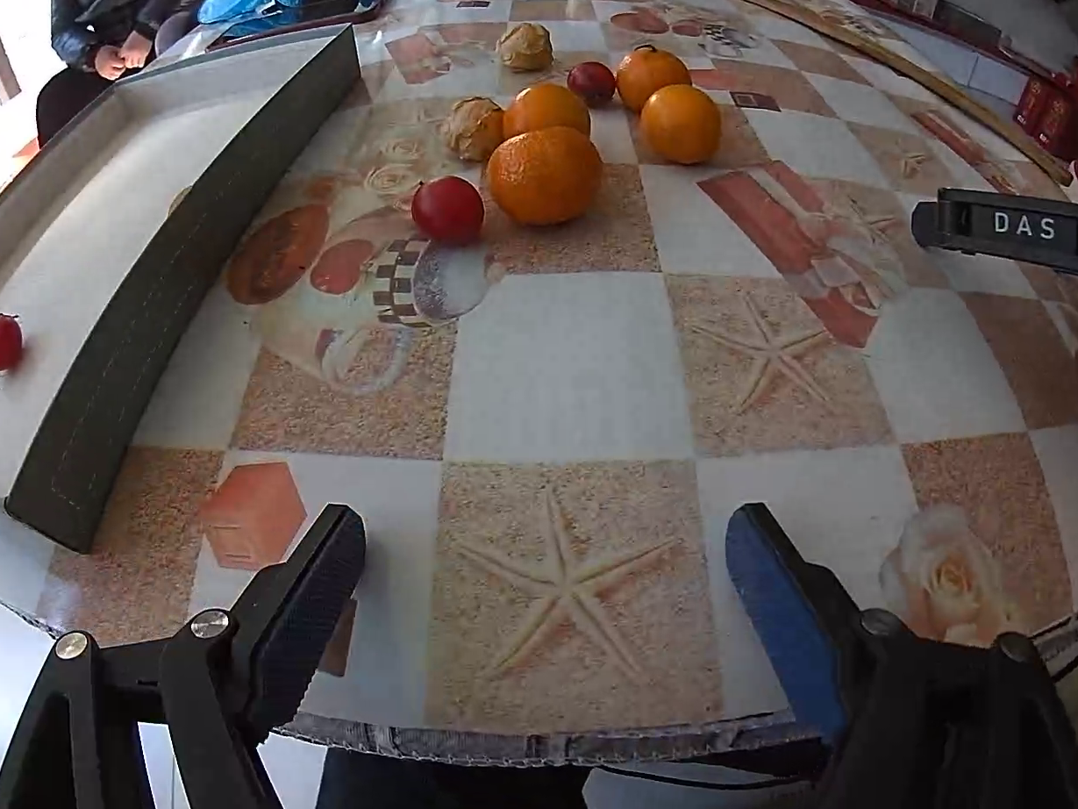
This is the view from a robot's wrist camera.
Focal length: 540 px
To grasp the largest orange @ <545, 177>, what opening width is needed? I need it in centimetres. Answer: 3.8 centimetres
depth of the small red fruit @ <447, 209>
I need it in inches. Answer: 6.5 inches
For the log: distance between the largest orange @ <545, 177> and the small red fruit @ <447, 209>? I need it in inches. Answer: 1.3 inches
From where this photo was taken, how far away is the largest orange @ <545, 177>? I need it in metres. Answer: 0.160 metres
